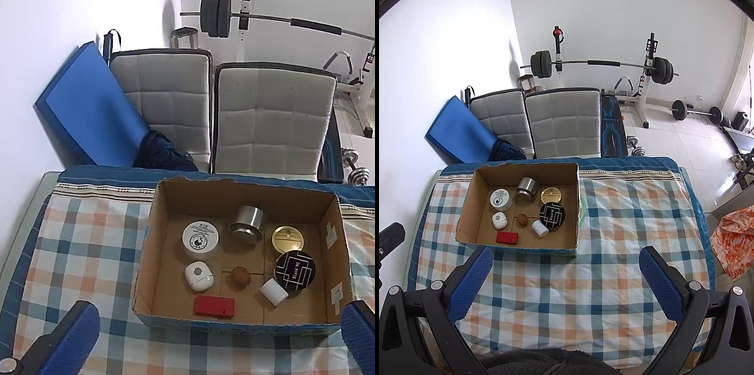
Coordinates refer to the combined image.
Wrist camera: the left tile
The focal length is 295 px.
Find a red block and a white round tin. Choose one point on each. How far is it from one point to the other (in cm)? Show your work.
Red block: pixel (214, 305), depth ≈ 50.0 cm
White round tin: pixel (200, 240), depth ≈ 54.2 cm
Difference across the image ≈ 11.7 cm
Depth difference = 54.2 - 50.0 = 4.2 cm
Total distance = √(difference across the image² + depth difference²) = √(11.7² + 4.2²) = 12.4 cm
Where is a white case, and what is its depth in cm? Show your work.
Pixel: (199, 275)
Edge pixels: (191, 263), (206, 290)
Apparent size = √((206 - 191)² + (290 - 263)²) = 31 px
Real size ≈ 5.6 cm
Distance = focal length × real size / apparent size = 295 × 5.6 / 31 = 53.3 cm
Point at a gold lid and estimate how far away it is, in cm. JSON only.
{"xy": [288, 237], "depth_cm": 56.1}
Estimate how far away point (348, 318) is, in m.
0.10
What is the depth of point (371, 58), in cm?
173.2
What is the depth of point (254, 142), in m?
1.01
